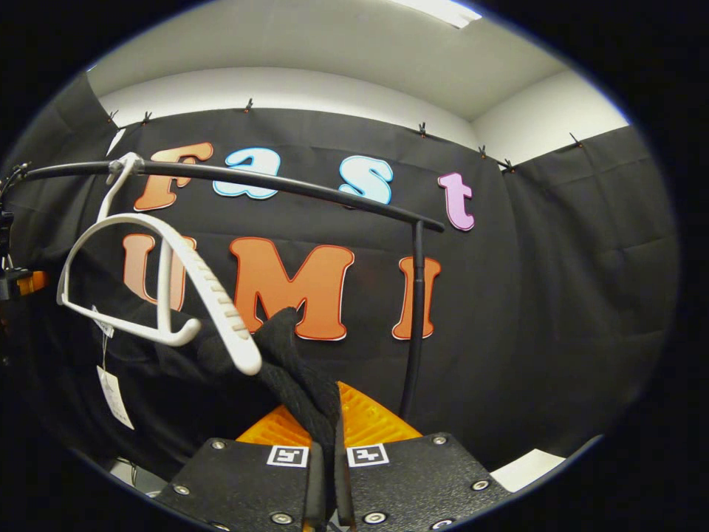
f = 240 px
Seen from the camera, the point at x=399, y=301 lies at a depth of 73.9 centimeters.
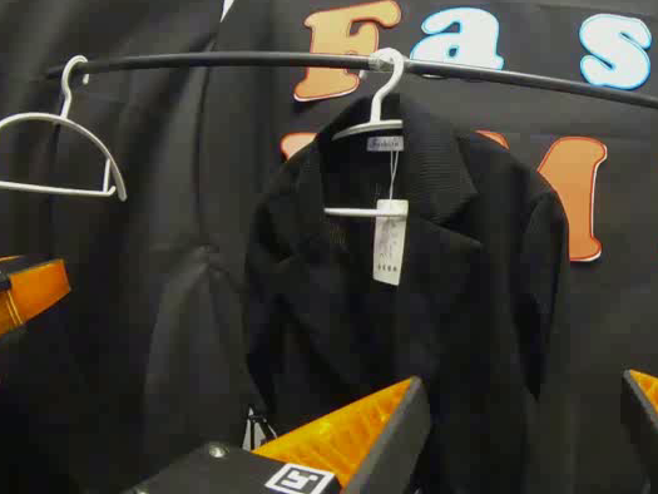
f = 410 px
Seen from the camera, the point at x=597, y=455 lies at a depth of 78.7 centimeters.
